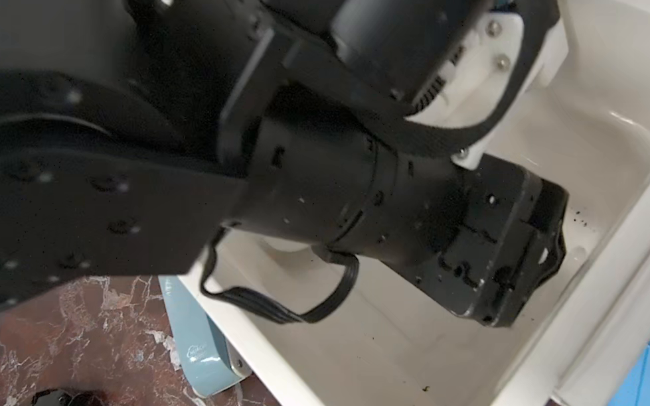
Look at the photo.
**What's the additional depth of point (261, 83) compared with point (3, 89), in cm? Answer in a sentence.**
Relative to point (3, 89), point (261, 83) is further back by 2.8 centimeters.

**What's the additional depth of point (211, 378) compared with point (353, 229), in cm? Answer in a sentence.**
Relative to point (353, 229), point (211, 378) is further back by 19.2 centimeters.

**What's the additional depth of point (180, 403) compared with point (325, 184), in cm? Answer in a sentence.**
Relative to point (325, 184), point (180, 403) is further back by 25.2 centimeters.

